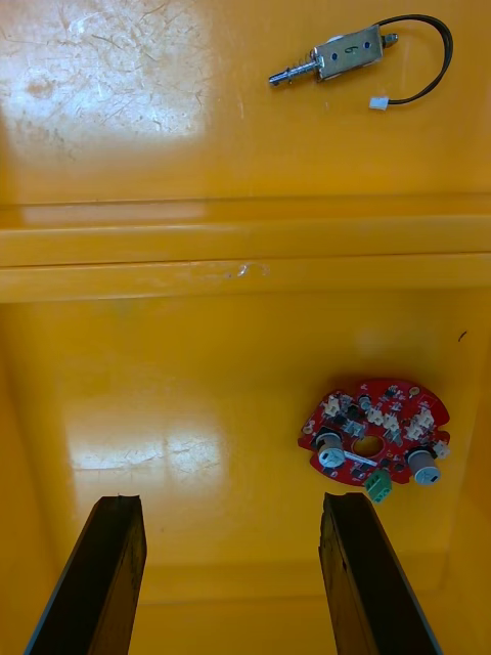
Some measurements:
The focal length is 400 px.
Q: distance between the red circuit board at pixel <374, 443> and pixel <223, 33> in meters?
Close to 0.249 metres.

Let me know whether the red circuit board at pixel <374, 443> is farther from the camera than 0.1 metres. (Y/N)
Y.

Which is more close to camera, pixel <223, 33> or pixel <199, 412>?
It looks like pixel <223, 33> is nearer.

